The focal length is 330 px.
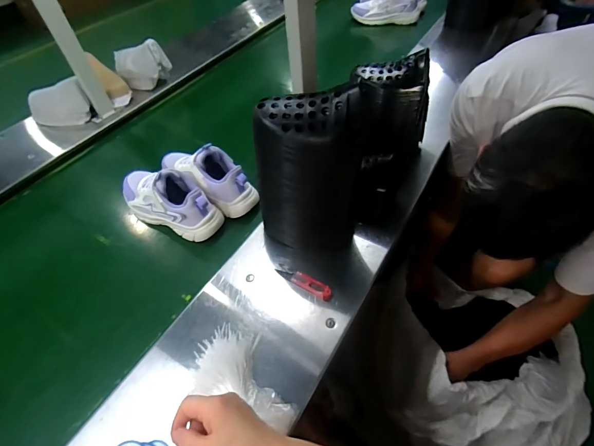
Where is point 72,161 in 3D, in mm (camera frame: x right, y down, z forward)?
(-542, -148, 790)

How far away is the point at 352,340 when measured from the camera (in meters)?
0.891

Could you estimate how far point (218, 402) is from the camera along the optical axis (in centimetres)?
32.4

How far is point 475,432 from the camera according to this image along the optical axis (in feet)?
2.269

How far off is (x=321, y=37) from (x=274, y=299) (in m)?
1.169

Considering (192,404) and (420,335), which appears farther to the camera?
(420,335)

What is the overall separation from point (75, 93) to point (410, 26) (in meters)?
1.092

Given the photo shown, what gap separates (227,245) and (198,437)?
366 mm

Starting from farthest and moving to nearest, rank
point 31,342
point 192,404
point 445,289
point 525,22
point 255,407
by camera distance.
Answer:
1. point 525,22
2. point 445,289
3. point 31,342
4. point 255,407
5. point 192,404

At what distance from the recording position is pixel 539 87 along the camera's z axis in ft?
1.734

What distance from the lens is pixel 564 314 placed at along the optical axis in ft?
2.104

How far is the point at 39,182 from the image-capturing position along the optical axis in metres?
0.763

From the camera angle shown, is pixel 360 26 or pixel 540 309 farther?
pixel 360 26

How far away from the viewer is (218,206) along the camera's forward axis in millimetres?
645

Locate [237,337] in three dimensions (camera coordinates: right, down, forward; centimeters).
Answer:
(-8.8, 16.8, 47.9)

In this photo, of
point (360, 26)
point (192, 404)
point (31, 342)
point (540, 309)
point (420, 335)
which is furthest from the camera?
point (360, 26)

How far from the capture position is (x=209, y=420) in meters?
0.315

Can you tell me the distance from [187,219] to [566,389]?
3.121 feet

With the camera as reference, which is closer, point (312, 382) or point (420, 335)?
point (312, 382)

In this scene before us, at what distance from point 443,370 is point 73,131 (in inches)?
41.45

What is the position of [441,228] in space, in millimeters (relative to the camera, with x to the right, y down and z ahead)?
(370, 14, 841)

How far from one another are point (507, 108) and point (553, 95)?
7.1 cm

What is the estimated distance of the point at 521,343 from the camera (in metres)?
0.663
